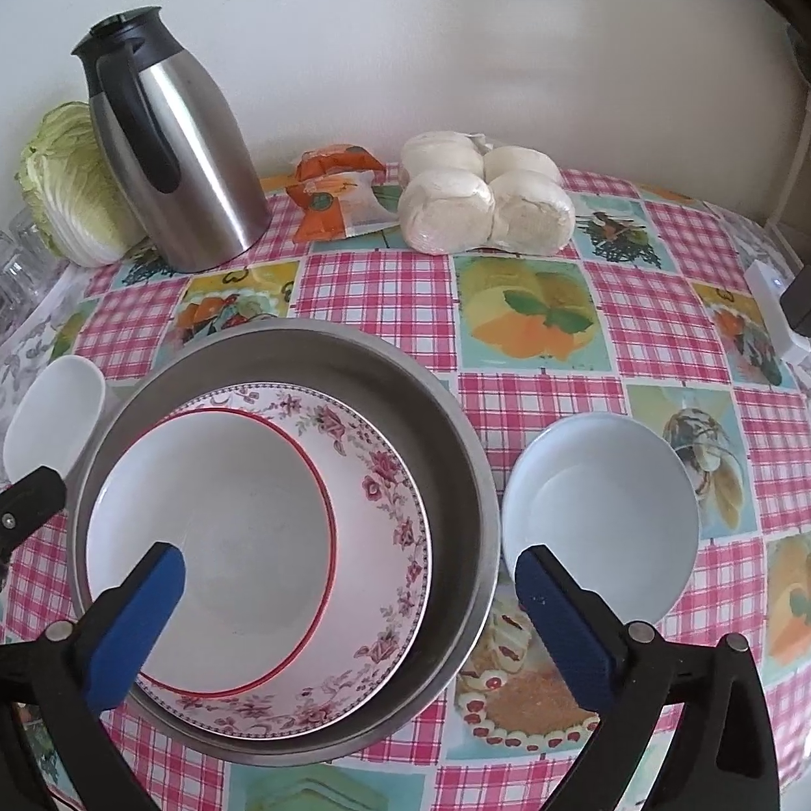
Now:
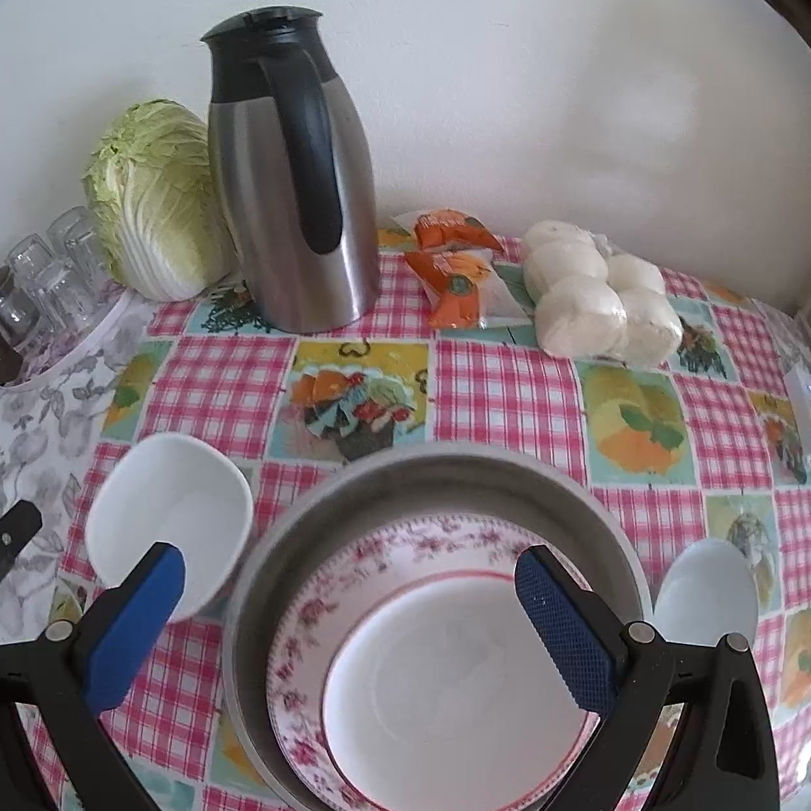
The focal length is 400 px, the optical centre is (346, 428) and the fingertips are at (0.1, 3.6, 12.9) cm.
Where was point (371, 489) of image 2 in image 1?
[202, 378]
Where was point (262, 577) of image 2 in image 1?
[99, 459]
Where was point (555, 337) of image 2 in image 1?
[415, 229]
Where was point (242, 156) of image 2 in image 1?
[116, 133]
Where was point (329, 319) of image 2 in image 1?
[219, 256]
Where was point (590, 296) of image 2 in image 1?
[443, 181]
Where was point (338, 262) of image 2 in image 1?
[213, 205]
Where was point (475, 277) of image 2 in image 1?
[338, 192]
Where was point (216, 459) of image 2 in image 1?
[93, 372]
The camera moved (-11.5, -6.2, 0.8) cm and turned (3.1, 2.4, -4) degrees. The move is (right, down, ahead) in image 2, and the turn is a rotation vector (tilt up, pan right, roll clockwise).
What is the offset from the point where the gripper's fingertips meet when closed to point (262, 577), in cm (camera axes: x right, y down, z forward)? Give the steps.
Same point in image 1: (99, 459)
Lens distortion: too large to triangulate
Depth ≈ 19.8 cm
Right of the camera ≈ -4.4 cm
Down from the camera ≈ 7.9 cm
From the fingertips = (right, down, depth) − fingertips = (-4.4, 7.9, 19.8) − (0.1, 3.6, 12.9) = (-4.5, 4.3, 6.9) cm
If I closed now, would that point be between the fingertips? no
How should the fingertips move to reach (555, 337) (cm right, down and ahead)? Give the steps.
Same point in image 1: (415, 229)
Lens distortion: too large to triangulate
Depth ≈ 28.7 cm
Right of the camera ≈ 17.0 cm
Down from the camera ≈ -7.4 cm
From the fingertips = (right, down, depth) − fingertips = (17.0, -7.4, 28.7) − (0.1, 3.6, 12.9) = (16.9, -11.0, 15.8) cm
If I closed now, would that point be between the fingertips? no
